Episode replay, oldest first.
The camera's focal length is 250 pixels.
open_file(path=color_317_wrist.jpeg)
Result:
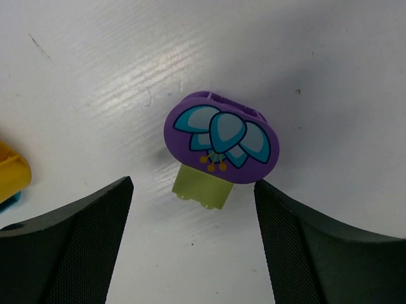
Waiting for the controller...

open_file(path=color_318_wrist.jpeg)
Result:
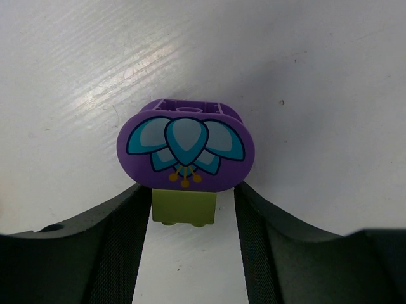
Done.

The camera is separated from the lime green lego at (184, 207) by 11.9 cm.
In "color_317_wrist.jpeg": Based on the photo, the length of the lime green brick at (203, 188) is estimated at 3.2 cm.
